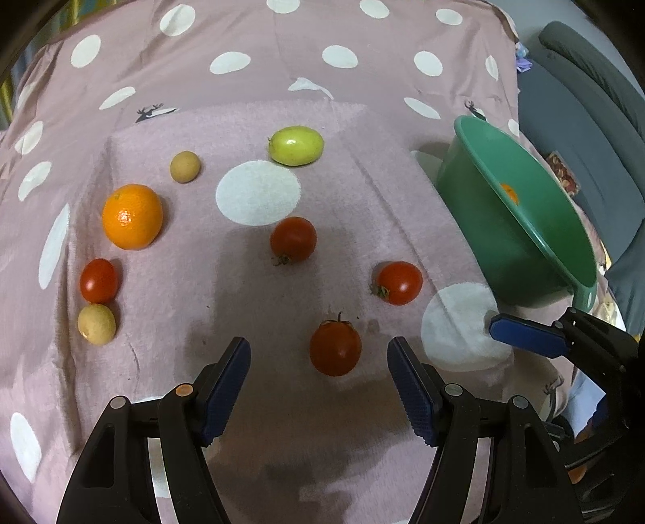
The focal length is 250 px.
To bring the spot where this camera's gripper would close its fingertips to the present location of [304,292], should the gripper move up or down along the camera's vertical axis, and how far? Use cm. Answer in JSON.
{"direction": "up", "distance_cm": 2.4}

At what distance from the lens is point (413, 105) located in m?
0.317

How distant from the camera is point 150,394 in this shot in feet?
0.353

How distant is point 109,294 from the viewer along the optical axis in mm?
115

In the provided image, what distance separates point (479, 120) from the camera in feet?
0.628

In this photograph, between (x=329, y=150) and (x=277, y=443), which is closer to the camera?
(x=277, y=443)

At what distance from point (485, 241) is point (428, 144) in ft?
0.604

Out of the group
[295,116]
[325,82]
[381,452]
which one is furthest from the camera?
[325,82]

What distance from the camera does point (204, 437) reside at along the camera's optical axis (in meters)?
0.058

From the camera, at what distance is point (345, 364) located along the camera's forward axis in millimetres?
121

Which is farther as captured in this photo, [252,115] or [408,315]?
[252,115]

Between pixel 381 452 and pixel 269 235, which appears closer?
pixel 381 452

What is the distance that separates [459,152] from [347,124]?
118mm

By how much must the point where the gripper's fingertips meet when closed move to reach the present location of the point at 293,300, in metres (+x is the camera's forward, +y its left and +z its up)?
(0.021, 0.016, 0.019)

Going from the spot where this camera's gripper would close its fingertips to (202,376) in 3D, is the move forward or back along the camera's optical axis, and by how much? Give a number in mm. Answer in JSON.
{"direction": "back", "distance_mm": 49}

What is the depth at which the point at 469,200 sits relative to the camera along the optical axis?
0.500 ft

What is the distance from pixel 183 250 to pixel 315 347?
10.9 centimetres

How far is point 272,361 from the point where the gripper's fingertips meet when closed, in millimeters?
31

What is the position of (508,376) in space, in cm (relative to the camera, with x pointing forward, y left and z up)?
(11.6, -12.2, -6.5)

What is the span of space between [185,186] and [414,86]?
0.453 meters

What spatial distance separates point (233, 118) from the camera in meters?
0.188

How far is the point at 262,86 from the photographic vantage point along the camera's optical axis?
10.15 inches

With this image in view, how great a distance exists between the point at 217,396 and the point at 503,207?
18.3cm

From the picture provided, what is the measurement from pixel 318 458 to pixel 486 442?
0.111m

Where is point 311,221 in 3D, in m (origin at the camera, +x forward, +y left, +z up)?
(0.179, 0.006, 0.039)

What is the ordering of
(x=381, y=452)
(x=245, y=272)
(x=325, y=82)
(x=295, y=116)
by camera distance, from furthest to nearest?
(x=325, y=82)
(x=295, y=116)
(x=245, y=272)
(x=381, y=452)

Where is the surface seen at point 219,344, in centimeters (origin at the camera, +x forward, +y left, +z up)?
(13.1, 5.8, -4.0)
